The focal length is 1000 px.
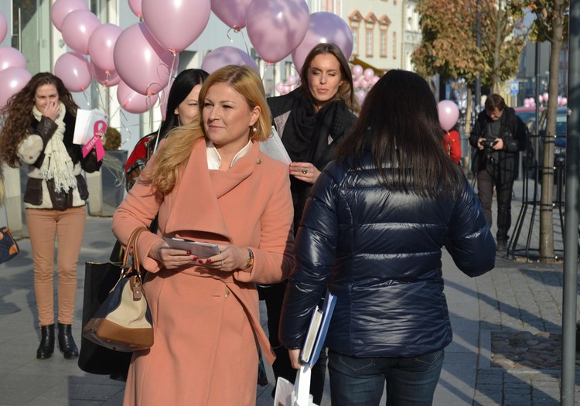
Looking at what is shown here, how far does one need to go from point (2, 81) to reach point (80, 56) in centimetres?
182

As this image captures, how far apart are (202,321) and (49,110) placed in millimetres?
3859

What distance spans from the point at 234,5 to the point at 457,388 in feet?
11.3

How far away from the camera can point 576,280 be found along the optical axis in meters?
4.25

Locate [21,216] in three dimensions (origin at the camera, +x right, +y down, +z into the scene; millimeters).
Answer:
(-3617, 177, 13469)

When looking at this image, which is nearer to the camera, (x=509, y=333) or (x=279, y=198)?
(x=279, y=198)

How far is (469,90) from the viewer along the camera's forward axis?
44.1 m

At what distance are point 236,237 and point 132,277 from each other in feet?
1.32

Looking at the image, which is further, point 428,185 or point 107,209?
point 107,209

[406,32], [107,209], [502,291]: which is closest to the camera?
[502,291]

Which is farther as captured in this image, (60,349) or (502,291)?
(502,291)

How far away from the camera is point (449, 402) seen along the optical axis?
607 centimetres

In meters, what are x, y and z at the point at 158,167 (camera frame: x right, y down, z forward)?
(-0.48, -0.13, 3.68)

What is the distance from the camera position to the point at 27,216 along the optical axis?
23.4 ft

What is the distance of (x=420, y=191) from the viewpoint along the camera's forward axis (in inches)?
138

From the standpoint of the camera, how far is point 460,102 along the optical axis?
172ft

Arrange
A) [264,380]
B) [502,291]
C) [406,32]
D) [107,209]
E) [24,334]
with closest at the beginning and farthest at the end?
[264,380] → [24,334] → [502,291] → [107,209] → [406,32]

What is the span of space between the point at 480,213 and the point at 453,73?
37.8 meters

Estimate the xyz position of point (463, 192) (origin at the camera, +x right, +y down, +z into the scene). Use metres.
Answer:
(0.63, -0.04, 3.61)

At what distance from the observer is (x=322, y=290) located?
3.53 meters

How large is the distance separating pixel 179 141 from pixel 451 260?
8.67 metres

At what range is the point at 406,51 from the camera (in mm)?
75500

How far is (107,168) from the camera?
48.0 ft
